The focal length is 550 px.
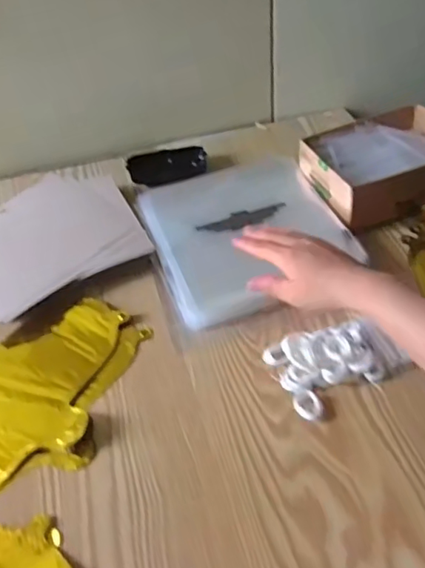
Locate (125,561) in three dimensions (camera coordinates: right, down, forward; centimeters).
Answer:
(-6.8, 21.9, 43.5)

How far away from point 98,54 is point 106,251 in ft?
0.891

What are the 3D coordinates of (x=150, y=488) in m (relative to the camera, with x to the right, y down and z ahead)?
(-0.053, 0.176, 0.474)

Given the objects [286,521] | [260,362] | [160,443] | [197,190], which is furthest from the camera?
[197,190]

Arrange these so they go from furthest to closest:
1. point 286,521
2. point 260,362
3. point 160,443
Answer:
point 260,362 → point 160,443 → point 286,521

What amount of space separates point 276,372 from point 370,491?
0.458ft

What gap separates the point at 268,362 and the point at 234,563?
18.6 centimetres

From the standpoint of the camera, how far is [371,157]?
678 millimetres

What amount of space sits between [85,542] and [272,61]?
683 mm

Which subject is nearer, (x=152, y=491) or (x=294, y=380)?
(x=152, y=491)

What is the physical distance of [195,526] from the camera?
0.449 meters

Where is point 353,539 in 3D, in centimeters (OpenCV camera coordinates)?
(11.2, 20.3, 43.3)

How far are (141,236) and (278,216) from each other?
170 mm

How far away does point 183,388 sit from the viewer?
0.540 metres

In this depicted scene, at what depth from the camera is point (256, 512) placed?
1.488ft

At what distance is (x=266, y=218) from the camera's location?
0.673 metres

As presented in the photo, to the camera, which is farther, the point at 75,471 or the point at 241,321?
the point at 241,321

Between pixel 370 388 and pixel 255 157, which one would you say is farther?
pixel 255 157

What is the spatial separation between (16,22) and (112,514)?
568mm

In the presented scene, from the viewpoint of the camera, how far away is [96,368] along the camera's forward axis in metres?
0.563

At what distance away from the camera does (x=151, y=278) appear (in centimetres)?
64.4

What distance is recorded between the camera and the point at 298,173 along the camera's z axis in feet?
2.398

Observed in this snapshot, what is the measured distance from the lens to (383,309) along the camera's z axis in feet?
1.397
